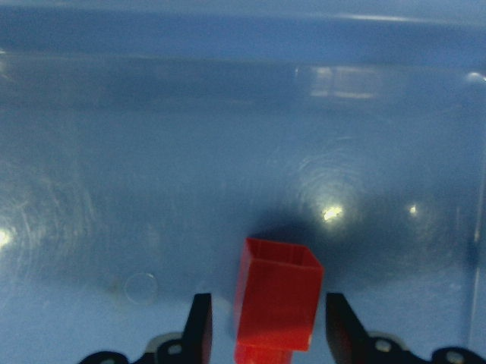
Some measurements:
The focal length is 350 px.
Q: Could you tell me the side and height adjustment to line the gripper up with the red block at (281, 273)?
A: right by 0 in, up by 1 in
Q: Estimate the camera's range to the red block at (281, 273).
A: about 6 in
